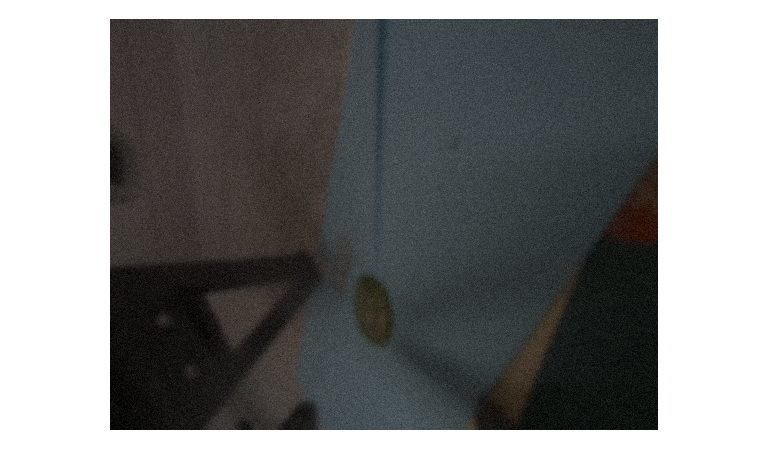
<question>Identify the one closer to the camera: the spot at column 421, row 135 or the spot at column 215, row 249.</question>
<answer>the spot at column 421, row 135</answer>
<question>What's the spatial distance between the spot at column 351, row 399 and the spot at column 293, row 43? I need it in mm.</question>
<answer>190 mm</answer>
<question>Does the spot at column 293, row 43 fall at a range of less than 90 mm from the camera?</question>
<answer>no</answer>
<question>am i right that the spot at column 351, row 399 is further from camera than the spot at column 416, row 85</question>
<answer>yes</answer>
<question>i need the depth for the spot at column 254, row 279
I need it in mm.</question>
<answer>130 mm</answer>
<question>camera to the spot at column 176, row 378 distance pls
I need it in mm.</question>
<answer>106 mm</answer>
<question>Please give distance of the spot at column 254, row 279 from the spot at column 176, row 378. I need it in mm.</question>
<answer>44 mm</answer>
